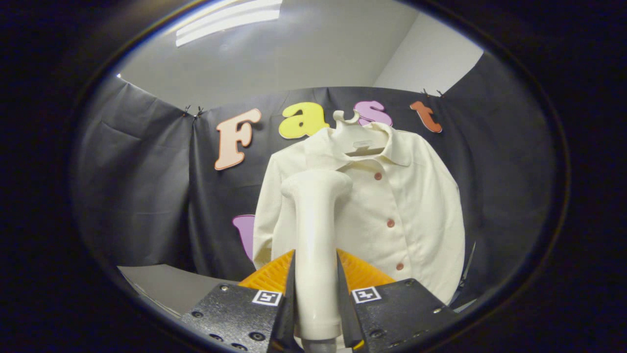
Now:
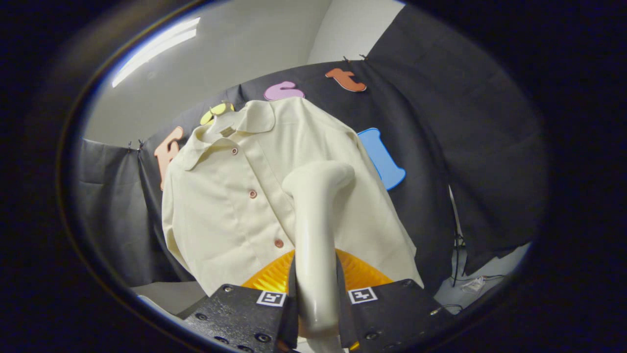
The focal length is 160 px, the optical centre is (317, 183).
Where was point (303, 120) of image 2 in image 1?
[430, 164]
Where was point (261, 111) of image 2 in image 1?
[397, 141]
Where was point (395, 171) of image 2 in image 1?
hidden
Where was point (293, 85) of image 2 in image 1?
[382, 108]
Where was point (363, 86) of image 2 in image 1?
[440, 128]
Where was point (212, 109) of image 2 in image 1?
[297, 104]
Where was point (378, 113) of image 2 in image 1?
[446, 157]
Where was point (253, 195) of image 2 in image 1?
[391, 224]
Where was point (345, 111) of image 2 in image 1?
hidden
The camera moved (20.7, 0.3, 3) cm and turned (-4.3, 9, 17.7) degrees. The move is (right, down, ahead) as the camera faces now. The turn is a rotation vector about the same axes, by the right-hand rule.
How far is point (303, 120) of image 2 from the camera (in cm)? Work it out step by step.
Same point in image 1: (430, 164)
Lens distortion: too large to triangulate
Depth by eye ≈ 30.1 cm
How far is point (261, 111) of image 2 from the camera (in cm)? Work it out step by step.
Same point in image 1: (397, 141)
Lens distortion: too large to triangulate
Depth by eye ≈ 30.1 cm
